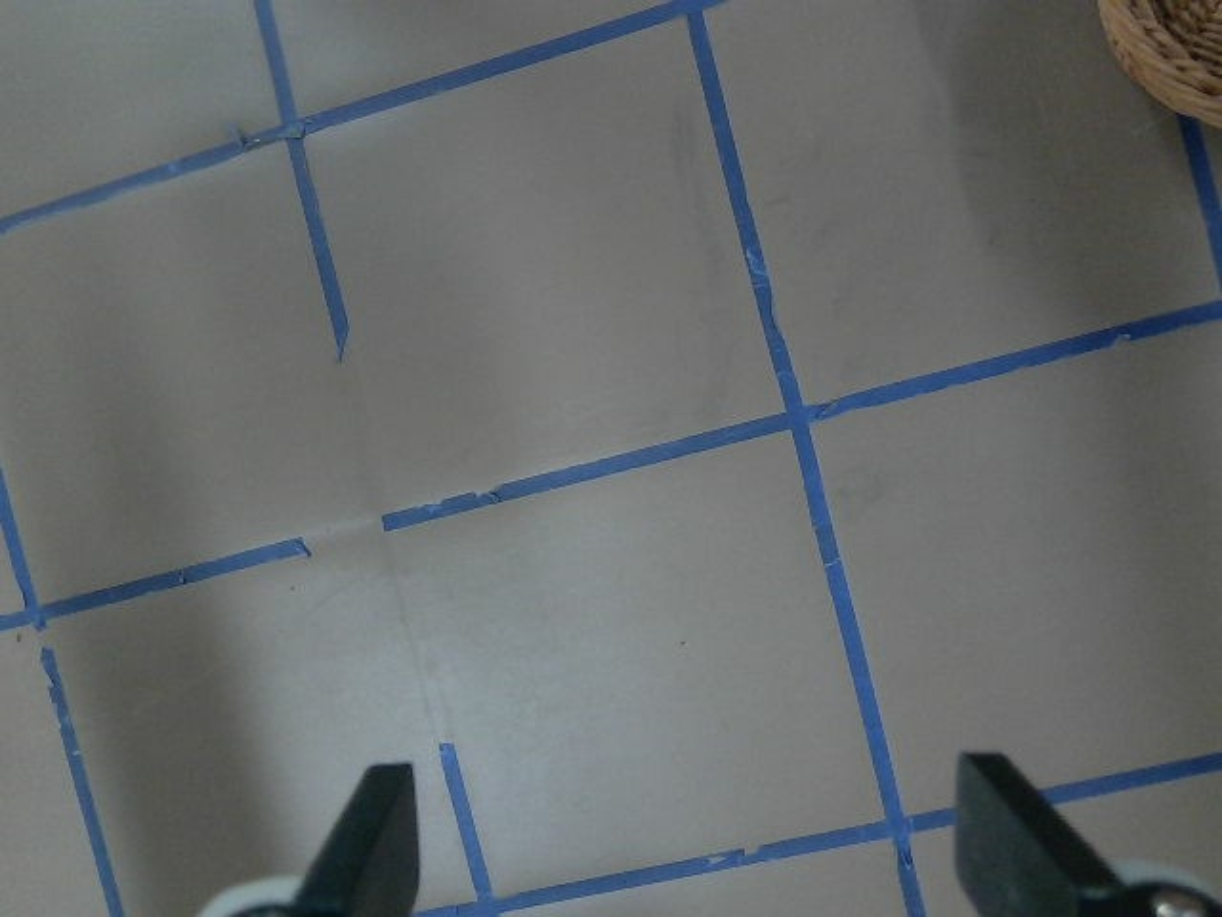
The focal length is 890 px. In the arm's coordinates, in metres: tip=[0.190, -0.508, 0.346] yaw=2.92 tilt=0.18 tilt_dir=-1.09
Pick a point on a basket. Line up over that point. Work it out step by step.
Basket: at (1165, 39)
Where the gripper would land: (709, 572)
Error right in the picture ≈ 0.216 m
Error up in the picture ≈ 0.248 m
Picture right, in the arm's axes = (cos(yaw), sin(yaw)) = (cos(2.92), sin(2.92)) = (-0.976, 0.220)
Picture up, in the arm's axes = (-sin(yaw), cos(yaw)) = (-0.220, -0.976)
Move = error right * picture right + error up * picture up = 0.216 * (-0.976, 0.220) + 0.248 * (-0.220, -0.976) = (-0.265, -0.195) m
New position = tip + move = (0.190, -0.508) + (-0.265, -0.195) = (-0.075, -0.703) m
Distance to move = sqrt((-0.265)^2 + (-0.195)^2) = 0.329 m
Lined up already (within 0.02 m)? 0.329 >= 0.02, so no
